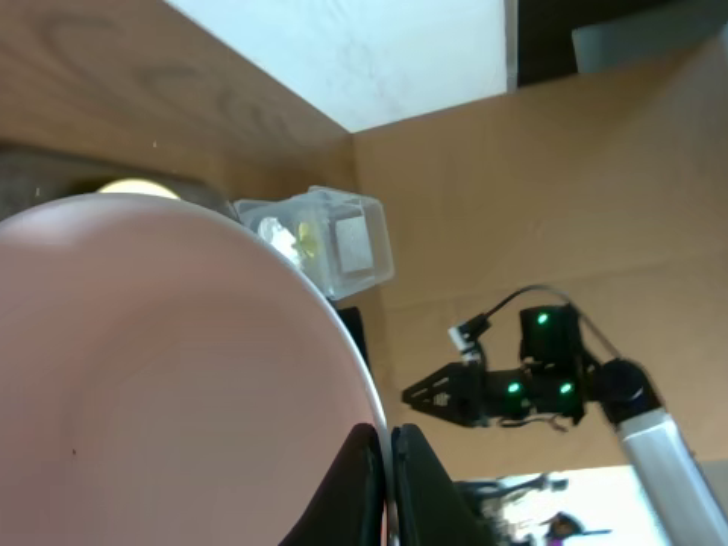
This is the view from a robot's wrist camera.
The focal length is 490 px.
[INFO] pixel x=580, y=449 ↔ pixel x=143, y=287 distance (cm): 106.0
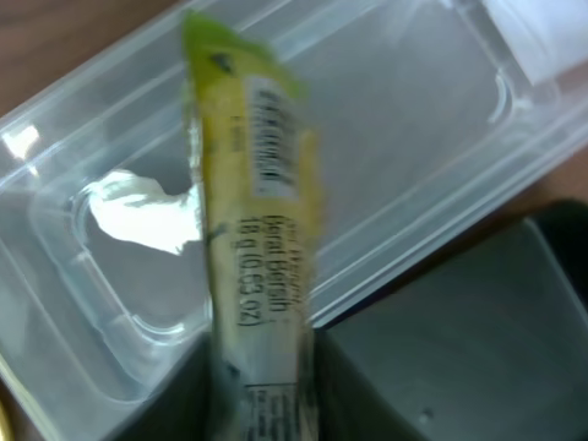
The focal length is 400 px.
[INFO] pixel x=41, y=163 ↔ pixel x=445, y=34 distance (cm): 27.8
